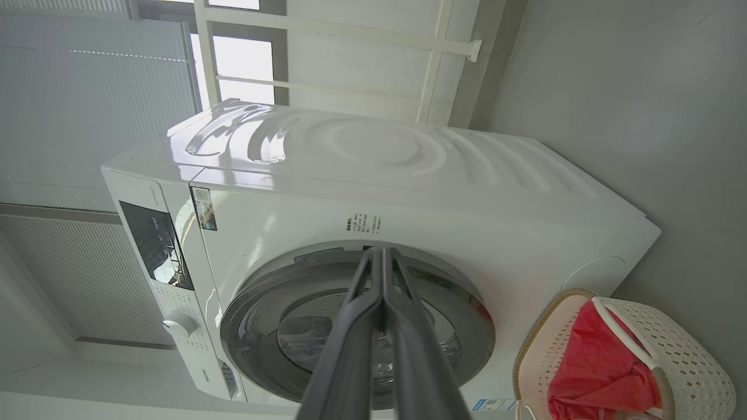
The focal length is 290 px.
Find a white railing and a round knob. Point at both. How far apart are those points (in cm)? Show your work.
White railing: at (315, 27), depth ≈ 97.4 cm
Round knob: at (180, 324), depth ≈ 52.4 cm
Offset across the image ≈ 86.1 cm
Depth offset = 97.4 − 52.4 = 45.0 cm
Straight-line distance = √(offset across the image² + depth offset²) = √(86.1² + 45.0²) = 97.2 cm
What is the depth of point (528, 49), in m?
0.849
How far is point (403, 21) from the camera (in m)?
1.021
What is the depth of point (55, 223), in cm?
168.7
